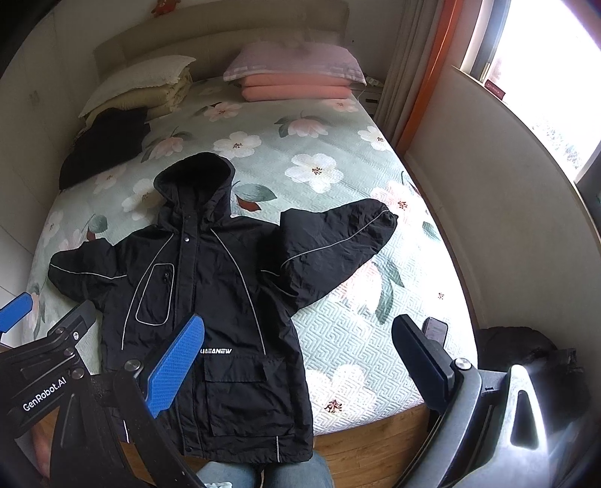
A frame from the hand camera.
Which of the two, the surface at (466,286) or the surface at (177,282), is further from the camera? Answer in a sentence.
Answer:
The surface at (466,286) is deeper.
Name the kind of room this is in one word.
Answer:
Bedroom
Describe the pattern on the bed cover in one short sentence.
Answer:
It has large pale flowers and leaves on a light green background.
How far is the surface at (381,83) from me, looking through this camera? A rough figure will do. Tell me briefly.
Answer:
Maybe 1483 millimeters.
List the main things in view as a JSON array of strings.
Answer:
["bed", "black hooded jacket", "pillows", "phone", "curtain", "window", "robot grippers"]
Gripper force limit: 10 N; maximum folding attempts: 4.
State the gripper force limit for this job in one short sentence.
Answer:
The gripper force limit is 10 N.
